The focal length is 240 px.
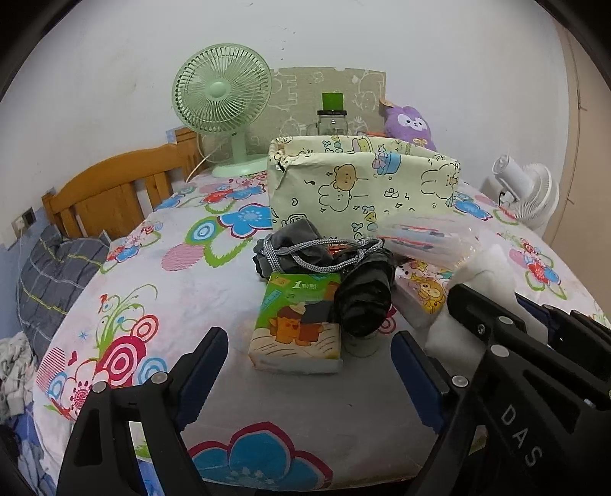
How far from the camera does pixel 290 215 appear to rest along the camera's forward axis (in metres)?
0.20

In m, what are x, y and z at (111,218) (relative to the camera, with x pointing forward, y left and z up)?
(0.661, 0.764, 0.188)

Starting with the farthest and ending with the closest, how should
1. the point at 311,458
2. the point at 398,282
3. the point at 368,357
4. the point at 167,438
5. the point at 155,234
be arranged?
the point at 155,234, the point at 398,282, the point at 368,357, the point at 311,458, the point at 167,438

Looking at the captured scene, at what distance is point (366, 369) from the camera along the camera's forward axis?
13.3 cm

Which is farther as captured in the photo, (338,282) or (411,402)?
(338,282)

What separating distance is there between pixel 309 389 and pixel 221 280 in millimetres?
130

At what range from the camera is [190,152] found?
56.5 cm

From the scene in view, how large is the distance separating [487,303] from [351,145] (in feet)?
0.98

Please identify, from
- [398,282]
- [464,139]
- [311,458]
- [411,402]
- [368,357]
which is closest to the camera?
[311,458]

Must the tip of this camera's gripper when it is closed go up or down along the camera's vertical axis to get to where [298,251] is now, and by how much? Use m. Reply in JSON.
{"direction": "up", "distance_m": 0.046}

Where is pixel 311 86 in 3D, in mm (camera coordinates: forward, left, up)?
(519, -10, 507)

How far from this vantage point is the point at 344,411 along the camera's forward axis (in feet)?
0.37

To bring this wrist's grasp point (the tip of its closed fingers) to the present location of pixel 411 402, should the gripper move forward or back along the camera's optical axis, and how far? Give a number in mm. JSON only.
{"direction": "back", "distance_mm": 19}

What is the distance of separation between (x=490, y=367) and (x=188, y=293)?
21.8cm

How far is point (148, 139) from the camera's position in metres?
0.55

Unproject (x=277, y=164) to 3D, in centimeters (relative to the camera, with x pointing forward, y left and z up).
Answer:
(17.1, 2.4, 8.0)

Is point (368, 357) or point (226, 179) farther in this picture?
point (226, 179)

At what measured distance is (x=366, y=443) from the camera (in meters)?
0.10

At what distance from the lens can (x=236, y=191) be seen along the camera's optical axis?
40.3 cm

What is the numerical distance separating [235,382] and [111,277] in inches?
8.81

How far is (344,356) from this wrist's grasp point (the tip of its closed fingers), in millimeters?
35

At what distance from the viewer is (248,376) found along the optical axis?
0.432 ft

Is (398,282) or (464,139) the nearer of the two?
(398,282)

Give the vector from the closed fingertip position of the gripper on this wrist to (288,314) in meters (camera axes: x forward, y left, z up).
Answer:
(0.008, 0.011, 0.006)

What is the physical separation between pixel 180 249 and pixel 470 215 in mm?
422

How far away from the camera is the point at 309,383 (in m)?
0.13
